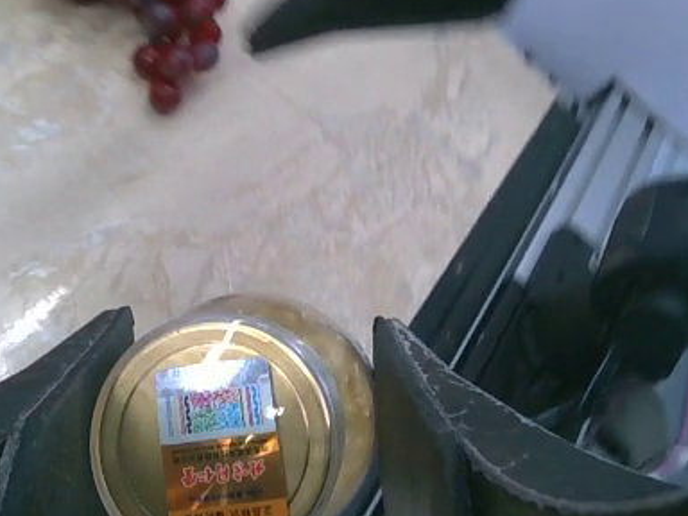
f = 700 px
| the point at column 400, row 4 ↔ the gold-capped bottle @ column 230, row 441 distance | 14 centimeters |
| camera range to the gold-capped bottle @ column 230, row 441 | 11 centimeters |
| distance camera to the point at column 658, row 90 | 62 centimeters |
| the point at column 221, row 375 depth | 11 centimeters |
| the point at column 678, row 58 vs the point at column 441, row 466 farther | the point at column 678, row 58 |
| range to the point at column 221, row 74 | 43 centimeters |
| distance the point at column 658, row 90 to the point at column 438, row 18 | 49 centimeters |
